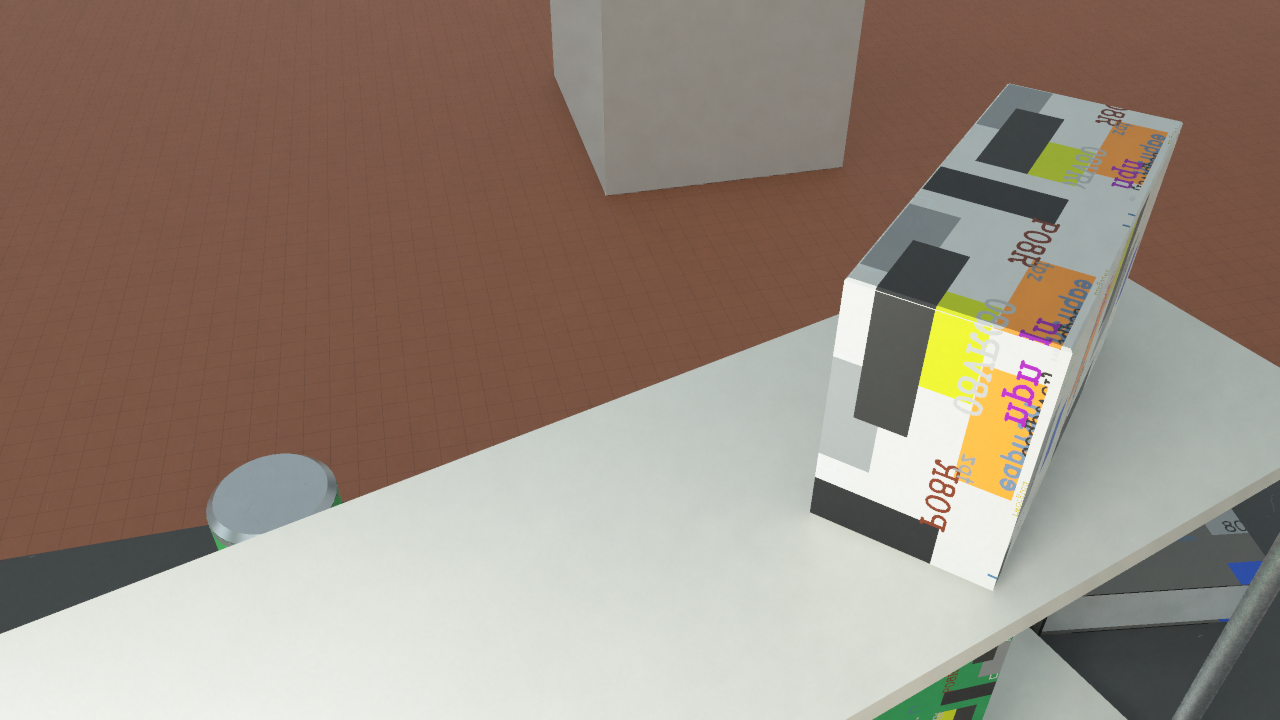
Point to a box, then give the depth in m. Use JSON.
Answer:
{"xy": [984, 326], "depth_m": 0.276}

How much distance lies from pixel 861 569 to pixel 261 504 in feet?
1.083

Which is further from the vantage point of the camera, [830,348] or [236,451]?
[236,451]

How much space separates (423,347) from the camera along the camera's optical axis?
1988 mm

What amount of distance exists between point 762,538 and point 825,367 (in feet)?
0.318

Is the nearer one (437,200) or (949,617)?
(949,617)

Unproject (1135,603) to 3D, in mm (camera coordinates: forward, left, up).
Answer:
(602, -290, -143)

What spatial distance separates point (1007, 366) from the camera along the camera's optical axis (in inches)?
10.99

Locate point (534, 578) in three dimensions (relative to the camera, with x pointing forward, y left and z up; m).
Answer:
(0.332, 0.034, -0.071)

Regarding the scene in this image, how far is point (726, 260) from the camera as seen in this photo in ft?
7.298

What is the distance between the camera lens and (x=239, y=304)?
2.099 meters

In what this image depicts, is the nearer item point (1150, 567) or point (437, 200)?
point (1150, 567)

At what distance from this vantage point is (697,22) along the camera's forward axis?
7.298 feet

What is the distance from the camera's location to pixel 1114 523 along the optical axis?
0.350 m

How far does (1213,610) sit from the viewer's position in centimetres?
61.3

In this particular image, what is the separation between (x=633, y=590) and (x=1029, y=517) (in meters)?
0.139

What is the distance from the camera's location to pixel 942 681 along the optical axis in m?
0.420

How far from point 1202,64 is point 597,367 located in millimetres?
2246
